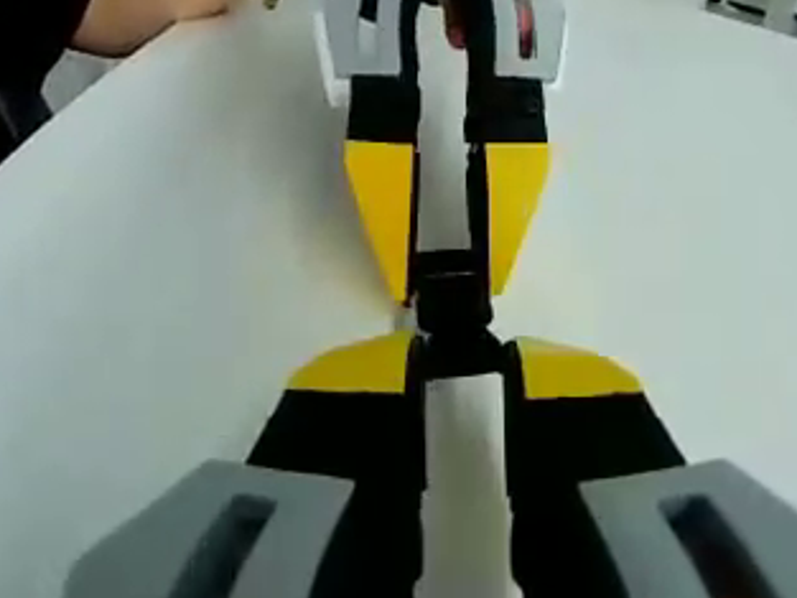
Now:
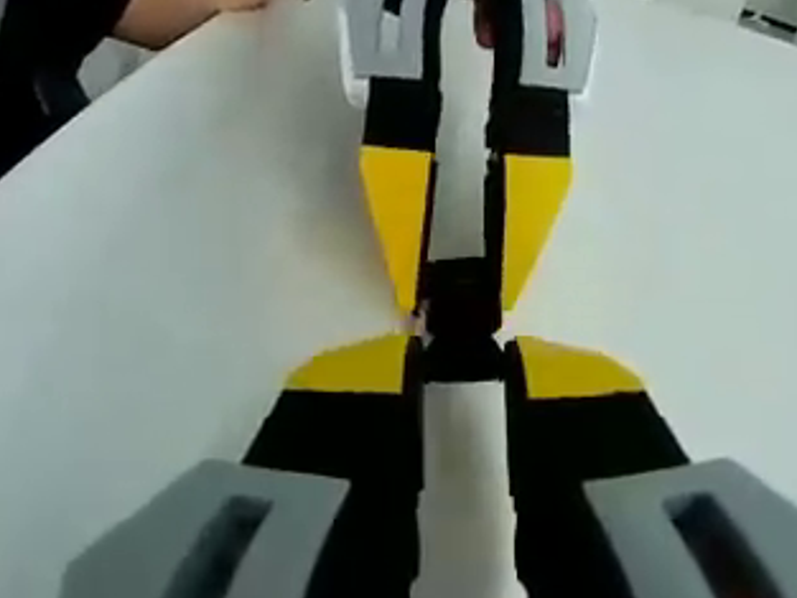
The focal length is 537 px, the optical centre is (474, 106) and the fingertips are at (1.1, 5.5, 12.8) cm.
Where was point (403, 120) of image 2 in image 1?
[385, 115]
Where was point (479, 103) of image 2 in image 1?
[457, 96]
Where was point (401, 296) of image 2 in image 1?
[392, 290]
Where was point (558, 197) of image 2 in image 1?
[538, 184]
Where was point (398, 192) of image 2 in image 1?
[383, 185]
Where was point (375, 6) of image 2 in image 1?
[352, 9]
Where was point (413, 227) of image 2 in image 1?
[400, 220]
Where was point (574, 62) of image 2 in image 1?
[545, 54]
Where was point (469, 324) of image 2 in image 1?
[460, 314]
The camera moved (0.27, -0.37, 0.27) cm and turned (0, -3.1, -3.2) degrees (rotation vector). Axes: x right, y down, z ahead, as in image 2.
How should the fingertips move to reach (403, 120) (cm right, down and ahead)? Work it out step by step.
In image 1: (385, 115)
Lens distortion: small
Corrected for the turn = (385, 115) rotated by (0, 3.1, 3.2) degrees = (414, 111)
Disparity in x = 414 - 403 = 11 px
Pixels from centre = 414 - 474 = -60 px
Depth = (focal length * move right - pixels from centre * move ahead) / disparity = (537 * 0.27 - (-60) * 0.27) / 11 = (144.99 - (-16.2)) / 11 = 161.19 / 11 = 14.7 cm
Right of the camera = (x - centre x) * depth / focal length = (403 - 474) * 14.7 / 537 = -1.9 cm
Down from the camera = (y - centre y) * depth / focal length = (120 - 106) * 14.7 / 537 = 0.4 cm
Offset = (right, down, depth) - fingertips = (-1.9, 0.4, 14.7) - (1.1, 5.5, 12.8) = (-3.0, -5.1, 1.9) cm
Between the fingers? no
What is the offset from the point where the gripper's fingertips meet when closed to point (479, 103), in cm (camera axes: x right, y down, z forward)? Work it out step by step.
In image 1: (457, 96)
Lens distortion: small
Corrected for the turn = (457, 96) rotated by (0, 3.1, 3.2) degrees = (487, 96)
Disparity in x = 487 - 479 = 8 px, too small to triangulate
Depth: about 28.7 cm
Right of the camera = (x - centre x) * depth / focal length = (479 - 474) * 28.7 / 537 = 0.3 cm
Down from the camera = (y - centre y) * depth / focal length = (103 - 106) * 28.7 / 537 = -0.2 cm
Offset = (right, down, depth) - fingertips = (0.3, -0.2, 28.7) - (1.1, 5.5, 12.8) = (-0.8, -5.7, 15.9) cm
Between the fingers? no
